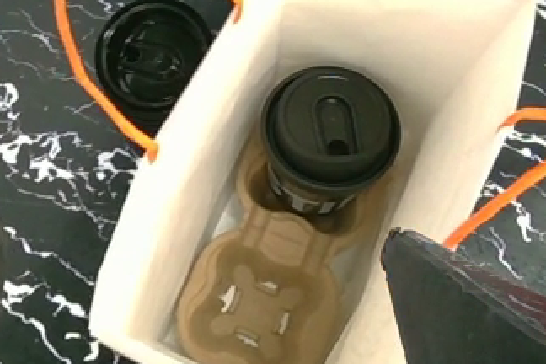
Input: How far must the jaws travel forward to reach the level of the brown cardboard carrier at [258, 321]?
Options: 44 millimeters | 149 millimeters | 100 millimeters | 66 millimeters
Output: 149 millimeters
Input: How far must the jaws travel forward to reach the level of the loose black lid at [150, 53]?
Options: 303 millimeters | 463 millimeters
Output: 303 millimeters
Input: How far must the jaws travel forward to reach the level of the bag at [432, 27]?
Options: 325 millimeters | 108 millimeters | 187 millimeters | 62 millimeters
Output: 187 millimeters
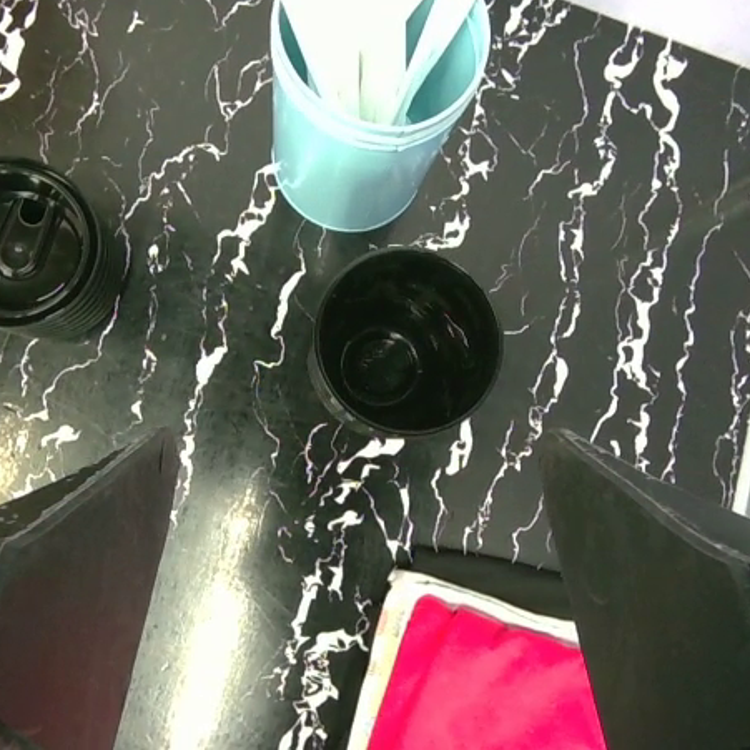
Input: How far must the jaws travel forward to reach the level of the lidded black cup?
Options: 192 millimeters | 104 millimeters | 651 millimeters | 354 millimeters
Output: 192 millimeters
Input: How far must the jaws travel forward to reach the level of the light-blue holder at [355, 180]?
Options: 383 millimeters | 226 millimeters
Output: 226 millimeters
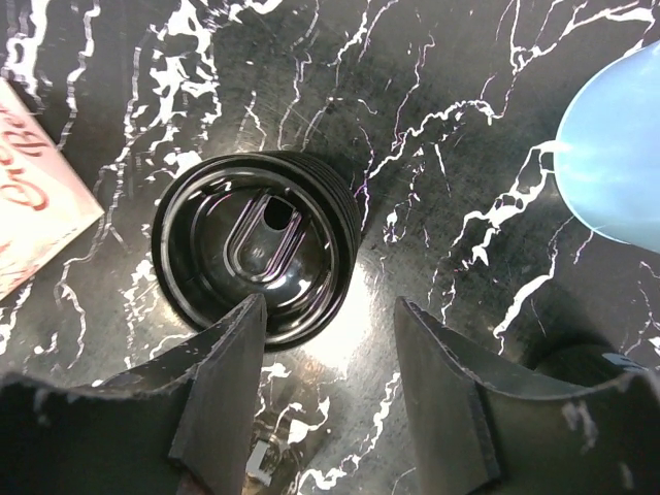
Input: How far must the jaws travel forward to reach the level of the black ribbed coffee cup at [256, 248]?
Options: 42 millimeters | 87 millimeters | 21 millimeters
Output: 42 millimeters
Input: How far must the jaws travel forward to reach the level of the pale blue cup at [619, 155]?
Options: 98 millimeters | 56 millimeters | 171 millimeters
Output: 56 millimeters
